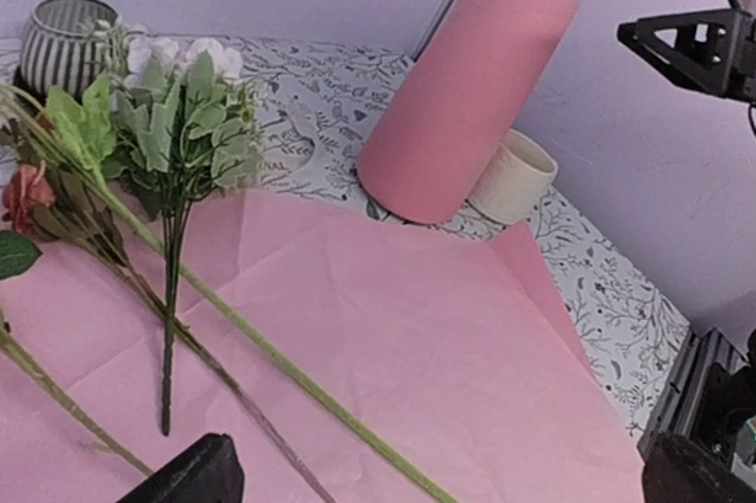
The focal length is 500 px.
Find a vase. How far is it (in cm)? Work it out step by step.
Pixel: (461, 99)
Endpoints: (418, 62), (513, 121)
Apparent size = √((513 − 418)² + (121 − 62)²) = 112 px
True size ≈ 10.5 cm
Distance = focal length × true size / apparent size = 500 × 10.5 / 112 = 46.9 cm
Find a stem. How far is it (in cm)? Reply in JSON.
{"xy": [121, 210], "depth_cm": 29.2}
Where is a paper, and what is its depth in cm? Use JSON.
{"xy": [409, 319], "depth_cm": 40.3}
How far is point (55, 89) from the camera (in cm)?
26.6
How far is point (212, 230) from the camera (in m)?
0.358
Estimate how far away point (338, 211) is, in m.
0.450
